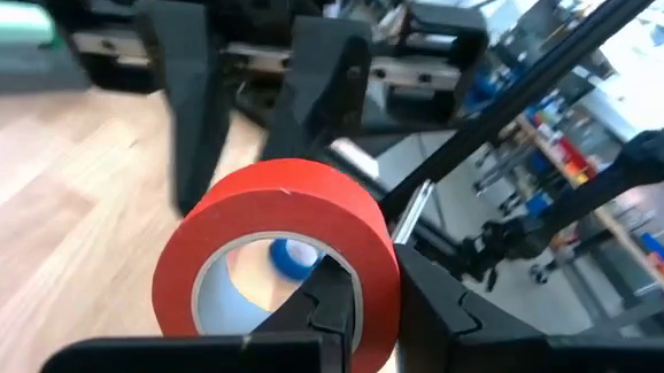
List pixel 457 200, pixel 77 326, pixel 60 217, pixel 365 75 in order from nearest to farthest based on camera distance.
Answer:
pixel 365 75 → pixel 77 326 → pixel 60 217 → pixel 457 200

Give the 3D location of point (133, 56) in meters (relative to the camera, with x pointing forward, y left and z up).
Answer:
(0.170, 0.090, 0.059)

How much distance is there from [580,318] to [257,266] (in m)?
4.347

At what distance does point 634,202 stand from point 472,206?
58.98 inches

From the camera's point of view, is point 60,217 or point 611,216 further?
point 611,216

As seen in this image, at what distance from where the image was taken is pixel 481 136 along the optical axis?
1.906ft

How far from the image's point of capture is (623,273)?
3507 millimetres

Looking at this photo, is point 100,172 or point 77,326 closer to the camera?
point 77,326

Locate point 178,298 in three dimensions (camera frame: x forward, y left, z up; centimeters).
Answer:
(8.7, 3.6, -2.7)

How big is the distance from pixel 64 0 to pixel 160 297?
135 mm

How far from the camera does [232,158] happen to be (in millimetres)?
499

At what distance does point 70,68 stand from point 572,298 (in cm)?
487.7

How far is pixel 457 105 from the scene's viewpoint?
17.2 centimetres

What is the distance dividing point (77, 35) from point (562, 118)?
5135 millimetres

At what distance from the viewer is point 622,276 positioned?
3517 millimetres

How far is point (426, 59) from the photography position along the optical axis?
6.48 inches

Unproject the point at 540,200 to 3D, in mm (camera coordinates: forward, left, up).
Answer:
(4079, -2307, -154)

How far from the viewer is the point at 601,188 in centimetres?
63.9

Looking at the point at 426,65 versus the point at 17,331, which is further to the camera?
the point at 17,331

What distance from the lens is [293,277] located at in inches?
16.48

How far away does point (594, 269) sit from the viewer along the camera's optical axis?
3720 mm

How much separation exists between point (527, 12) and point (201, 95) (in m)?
5.043

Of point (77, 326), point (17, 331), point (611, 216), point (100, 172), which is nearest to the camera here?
point (17, 331)
